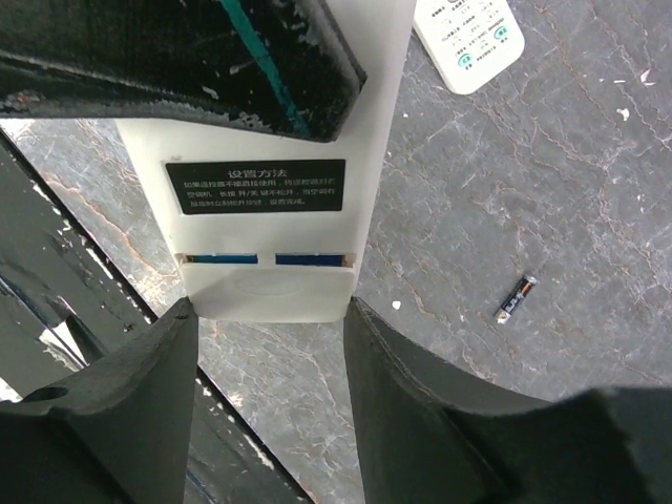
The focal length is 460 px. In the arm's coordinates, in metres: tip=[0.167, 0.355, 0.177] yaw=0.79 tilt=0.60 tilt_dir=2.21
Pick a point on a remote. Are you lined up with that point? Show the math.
Remote: at (469, 32)
Where the gripper would land, going straight down: (272, 305)
Offset right in the image ≈ 0.129 m
Offset up in the image ≈ 0.105 m
Image right, in the arm's axes = (cos(yaw), sin(yaw)) = (cos(0.79), sin(0.79)) = (0.704, 0.710)
Image up, in the arm's axes = (-sin(yaw), cos(yaw)) = (-0.710, 0.704)
Move = offset right × image right + offset up × image up = 0.129 × (0.704, 0.710) + 0.105 × (-0.710, 0.704) = (0.016, 0.166) m
New position = tip + move = (0.167, 0.355) + (0.016, 0.166) = (0.183, 0.521) m
Distance to move = √(0.016² + 0.166²) = 0.167 m
Lined up (within 0.02 m)? 0.167 ≥ 0.02, so no
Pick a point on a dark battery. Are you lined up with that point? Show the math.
Dark battery: at (528, 282)
Where the gripper would land, going straight down: (272, 305)
Offset right in the image ≈ 0.205 m
Offset up in the image ≈ -0.061 m, ignoring height (the point only appears above the landing spot because of the viewpoint)
Image right, in the arm's axes = (cos(yaw), sin(yaw)) = (cos(0.79), sin(0.79)) = (0.704, 0.710)
Image up, in the arm's axes = (-sin(yaw), cos(yaw)) = (-0.710, 0.704)
Move = offset right × image right + offset up × image up = 0.205 × (0.704, 0.710) + (-0.061) × (-0.710, 0.704) = (0.188, 0.103) m
New position = tip + move = (0.167, 0.355) + (0.188, 0.103) = (0.355, 0.458) m
Distance to move = √(0.188² + 0.103²) = 0.214 m
Lined up (within 0.02 m)? 0.214 ≥ 0.02, so no
